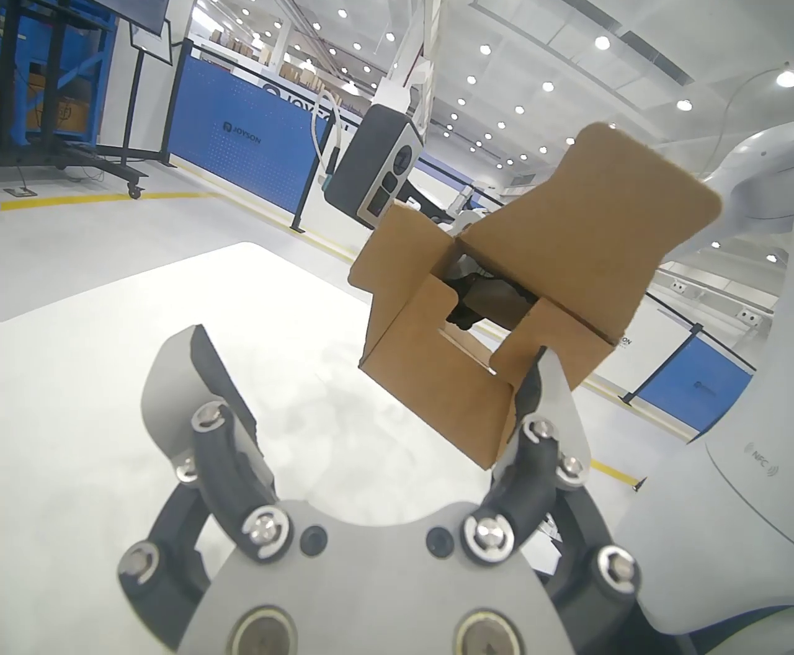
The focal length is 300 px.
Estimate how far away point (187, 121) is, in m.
2.784
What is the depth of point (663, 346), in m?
3.025
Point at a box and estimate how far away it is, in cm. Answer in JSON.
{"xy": [585, 242], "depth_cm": 9.0}
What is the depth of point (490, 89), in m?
4.924
